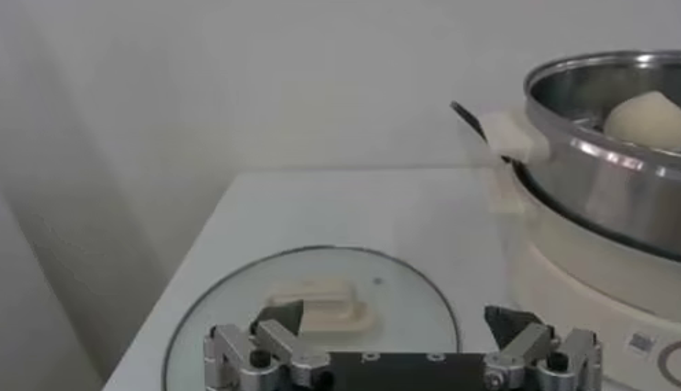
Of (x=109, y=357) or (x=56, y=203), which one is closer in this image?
(x=56, y=203)

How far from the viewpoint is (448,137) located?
71.3cm

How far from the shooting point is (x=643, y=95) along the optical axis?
425mm

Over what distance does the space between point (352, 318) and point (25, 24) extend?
638mm

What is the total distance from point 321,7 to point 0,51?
482 mm

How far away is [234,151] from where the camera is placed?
75.4cm

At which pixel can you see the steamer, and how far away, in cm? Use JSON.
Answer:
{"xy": [672, 183], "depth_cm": 28.2}

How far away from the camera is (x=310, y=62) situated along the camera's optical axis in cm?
67.2

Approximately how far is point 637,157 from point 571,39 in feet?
1.31

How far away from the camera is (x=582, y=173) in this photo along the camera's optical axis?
0.33 meters

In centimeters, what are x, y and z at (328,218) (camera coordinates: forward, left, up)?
(63.4, 1.5, -3.3)

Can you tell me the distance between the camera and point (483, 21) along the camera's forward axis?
0.62 metres

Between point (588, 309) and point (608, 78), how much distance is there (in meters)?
0.26

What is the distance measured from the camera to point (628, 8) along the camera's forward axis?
1.939ft

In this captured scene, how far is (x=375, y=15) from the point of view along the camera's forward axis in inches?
24.85

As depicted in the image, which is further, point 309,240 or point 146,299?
point 146,299

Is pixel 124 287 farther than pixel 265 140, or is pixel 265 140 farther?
pixel 124 287

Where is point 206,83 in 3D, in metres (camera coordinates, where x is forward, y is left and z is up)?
(0.700, 0.201, 0.170)
